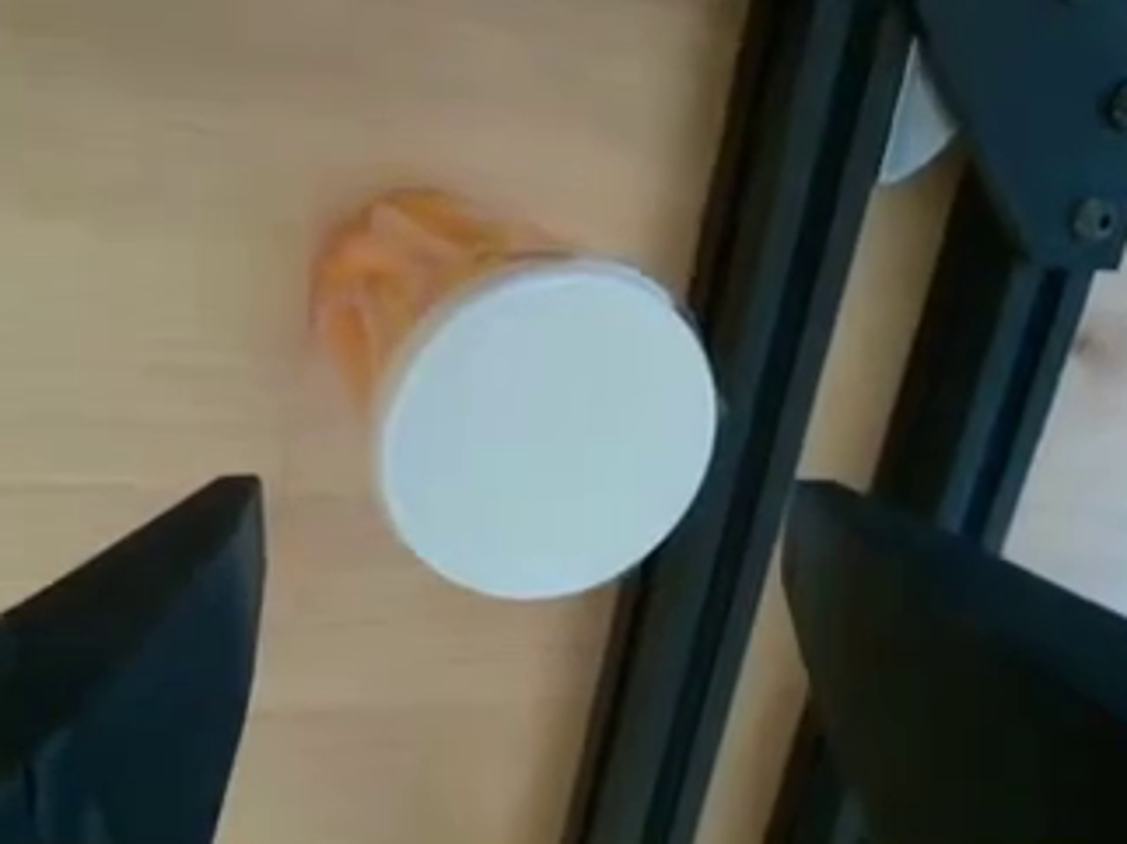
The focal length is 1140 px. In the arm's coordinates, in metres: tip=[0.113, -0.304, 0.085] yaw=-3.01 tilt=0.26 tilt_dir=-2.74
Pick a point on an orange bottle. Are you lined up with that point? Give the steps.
Orange bottle: at (530, 404)
Spot straight below the gripper: (443, 424)
Gap right in the image ≈ 0.011 m
Gap up in the image ≈ 0.002 m
Image right, in the arm's axes = (cos(yaw), sin(yaw)) = (cos(-3.01), sin(-3.01)) = (-0.991, -0.131)
Image up, in the arm's axes = (-sin(yaw), cos(yaw)) = (0.131, -0.991)
Move = gap right · image right + gap up · image up = 0.011 · (-0.991, -0.131) + 0.002 · (0.131, -0.991) = (-0.011, -0.003) m
Goal = tip + move = (0.113, -0.304) + (-0.011, -0.003) = (0.102, -0.307) m
Distance to move = √((-0.011)² + (-0.003)²) = 0.011 m
Lined up (within 0.02 m)? 0.011 < 0.02, so yes
